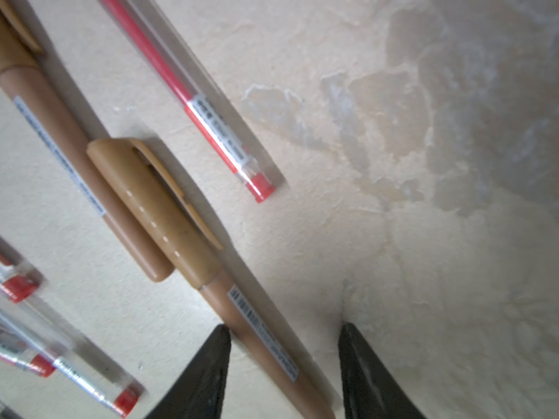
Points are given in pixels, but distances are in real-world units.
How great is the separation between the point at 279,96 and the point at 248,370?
107 mm

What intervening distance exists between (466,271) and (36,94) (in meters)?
0.161

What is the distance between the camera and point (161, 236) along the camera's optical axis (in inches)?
3.31

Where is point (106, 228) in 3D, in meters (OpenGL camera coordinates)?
(-0.070, -0.007, -0.097)

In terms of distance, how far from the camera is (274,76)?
80 mm

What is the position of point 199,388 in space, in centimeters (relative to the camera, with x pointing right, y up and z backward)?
(-2.2, -4.5, -6.5)

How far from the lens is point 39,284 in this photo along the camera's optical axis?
106 millimetres

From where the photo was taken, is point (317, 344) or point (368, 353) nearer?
point (368, 353)

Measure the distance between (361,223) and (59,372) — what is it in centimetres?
15.3

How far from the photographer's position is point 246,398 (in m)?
0.109

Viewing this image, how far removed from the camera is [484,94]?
75 mm

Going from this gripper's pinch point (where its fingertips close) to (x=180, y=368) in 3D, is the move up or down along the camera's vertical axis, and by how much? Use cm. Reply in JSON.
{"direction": "down", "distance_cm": 1.8}

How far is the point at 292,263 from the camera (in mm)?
93

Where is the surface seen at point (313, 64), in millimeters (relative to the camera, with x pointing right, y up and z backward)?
(11, 45, -78)

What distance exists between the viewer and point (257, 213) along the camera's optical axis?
3.55 inches

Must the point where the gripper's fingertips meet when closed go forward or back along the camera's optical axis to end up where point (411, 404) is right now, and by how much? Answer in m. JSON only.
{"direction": "back", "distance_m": 0.035}

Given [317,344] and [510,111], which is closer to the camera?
[510,111]

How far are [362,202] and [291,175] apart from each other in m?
0.028

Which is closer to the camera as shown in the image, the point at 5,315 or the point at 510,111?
the point at 510,111

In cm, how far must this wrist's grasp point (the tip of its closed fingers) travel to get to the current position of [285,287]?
2.0

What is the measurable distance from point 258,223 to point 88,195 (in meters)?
0.059

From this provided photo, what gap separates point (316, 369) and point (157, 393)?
0.247 ft

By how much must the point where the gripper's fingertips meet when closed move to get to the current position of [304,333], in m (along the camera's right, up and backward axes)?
(0.009, 0.001, -0.004)

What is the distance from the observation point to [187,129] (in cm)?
8.6

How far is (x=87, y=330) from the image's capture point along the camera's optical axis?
4.28 inches
